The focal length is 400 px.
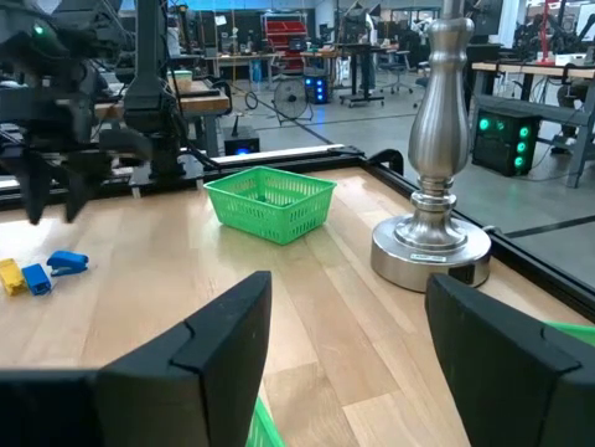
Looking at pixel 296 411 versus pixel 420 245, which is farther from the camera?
pixel 420 245

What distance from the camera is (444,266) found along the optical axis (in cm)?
37.8

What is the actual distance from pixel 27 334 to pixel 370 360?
304 millimetres

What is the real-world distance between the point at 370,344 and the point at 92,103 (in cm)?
41.6

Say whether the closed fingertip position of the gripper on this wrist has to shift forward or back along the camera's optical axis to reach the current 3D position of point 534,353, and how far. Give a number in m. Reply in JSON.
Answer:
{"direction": "back", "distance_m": 0.047}

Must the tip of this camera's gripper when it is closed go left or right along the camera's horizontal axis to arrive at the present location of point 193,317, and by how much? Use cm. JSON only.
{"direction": "left", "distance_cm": 3.6}

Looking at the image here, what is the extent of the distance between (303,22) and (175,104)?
4.021 meters

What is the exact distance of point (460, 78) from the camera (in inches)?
14.15

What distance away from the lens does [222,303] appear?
0.085 m

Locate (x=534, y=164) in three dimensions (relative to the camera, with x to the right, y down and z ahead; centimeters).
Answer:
(198.4, -49.2, 325.7)

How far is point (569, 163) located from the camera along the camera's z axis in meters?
3.238

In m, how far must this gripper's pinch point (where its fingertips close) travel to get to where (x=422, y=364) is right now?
0.232

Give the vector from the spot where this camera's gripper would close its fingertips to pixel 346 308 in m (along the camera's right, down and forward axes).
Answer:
(0.031, 0.061, 0.269)

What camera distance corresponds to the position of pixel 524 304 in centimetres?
36.1

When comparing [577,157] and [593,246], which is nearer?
[593,246]

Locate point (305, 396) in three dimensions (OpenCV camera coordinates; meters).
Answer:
(0.006, 0.123, 0.286)

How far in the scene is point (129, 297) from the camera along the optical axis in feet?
1.369

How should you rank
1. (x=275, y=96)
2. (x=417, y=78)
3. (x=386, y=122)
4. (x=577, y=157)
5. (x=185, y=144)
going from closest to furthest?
1. (x=185, y=144)
2. (x=577, y=157)
3. (x=386, y=122)
4. (x=275, y=96)
5. (x=417, y=78)

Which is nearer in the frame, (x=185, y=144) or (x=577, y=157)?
(x=185, y=144)

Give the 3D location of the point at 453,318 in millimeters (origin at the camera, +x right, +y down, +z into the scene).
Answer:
(35, 21, 88)

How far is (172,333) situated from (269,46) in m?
4.508

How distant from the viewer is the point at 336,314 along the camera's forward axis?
1.216ft

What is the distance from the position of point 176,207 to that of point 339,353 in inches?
15.93

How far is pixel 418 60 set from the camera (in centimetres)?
482.3

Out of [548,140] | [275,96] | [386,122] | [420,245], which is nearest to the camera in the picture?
[420,245]

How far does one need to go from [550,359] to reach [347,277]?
0.370 metres

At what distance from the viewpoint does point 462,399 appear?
0.085 meters
